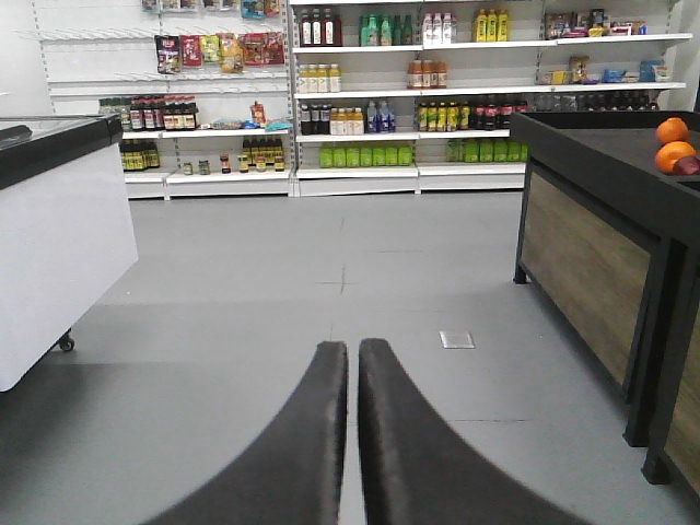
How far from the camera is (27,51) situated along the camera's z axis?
3.88 metres

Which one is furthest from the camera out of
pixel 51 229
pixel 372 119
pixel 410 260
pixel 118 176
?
pixel 372 119

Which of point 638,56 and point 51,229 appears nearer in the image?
point 51,229

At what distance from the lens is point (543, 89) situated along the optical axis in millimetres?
3784

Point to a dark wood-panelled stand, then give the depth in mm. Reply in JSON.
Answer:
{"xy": [591, 253], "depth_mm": 1667}

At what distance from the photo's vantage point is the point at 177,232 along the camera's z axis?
10.760ft

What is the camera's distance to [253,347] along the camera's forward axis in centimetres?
199.3

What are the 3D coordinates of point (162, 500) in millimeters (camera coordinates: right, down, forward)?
(-452, 625, 1332)

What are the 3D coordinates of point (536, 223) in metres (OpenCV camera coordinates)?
(0.753, -0.086, 2.160)

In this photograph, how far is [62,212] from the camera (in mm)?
1459

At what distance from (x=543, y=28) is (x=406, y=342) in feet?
9.74

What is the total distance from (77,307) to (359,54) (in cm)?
305.2

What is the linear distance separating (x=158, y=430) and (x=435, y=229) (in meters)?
2.04

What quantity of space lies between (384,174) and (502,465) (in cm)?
275.0

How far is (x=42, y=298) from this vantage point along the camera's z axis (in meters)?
1.36

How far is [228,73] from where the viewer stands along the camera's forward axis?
404.3 cm

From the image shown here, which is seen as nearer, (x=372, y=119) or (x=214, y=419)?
(x=214, y=419)

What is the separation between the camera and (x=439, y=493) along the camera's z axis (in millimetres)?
64
